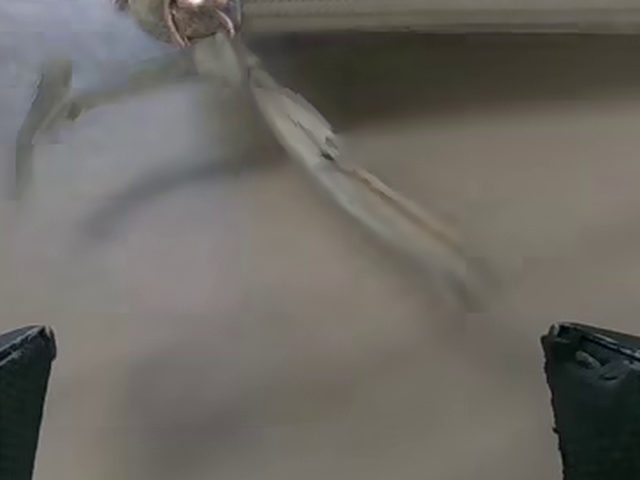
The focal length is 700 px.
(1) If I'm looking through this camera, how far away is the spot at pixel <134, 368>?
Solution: ~12.1 cm.
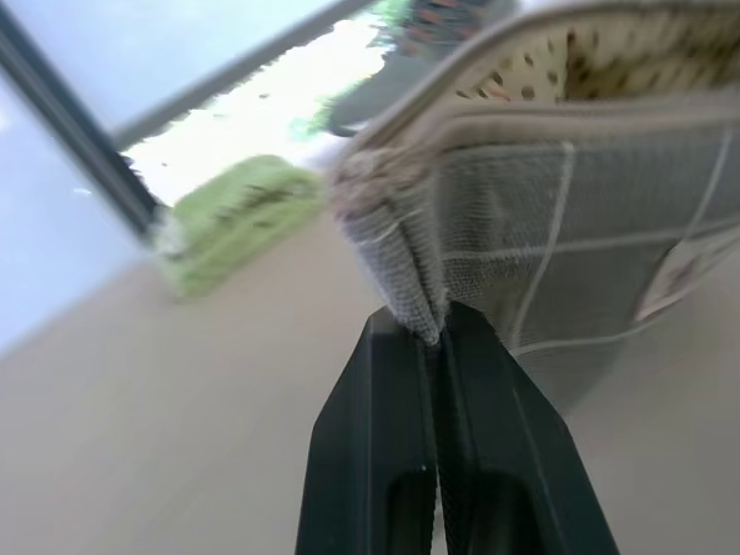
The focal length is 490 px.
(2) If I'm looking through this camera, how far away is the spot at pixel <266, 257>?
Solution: ~37.0 cm.
